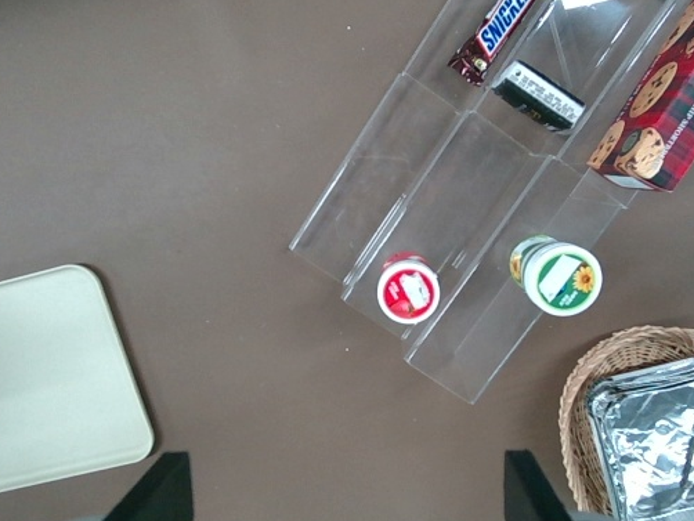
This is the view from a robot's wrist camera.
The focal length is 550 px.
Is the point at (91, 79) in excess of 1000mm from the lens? nope
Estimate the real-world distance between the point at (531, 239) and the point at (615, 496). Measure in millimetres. 318mm
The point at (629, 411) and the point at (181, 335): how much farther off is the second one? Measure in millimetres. 99mm
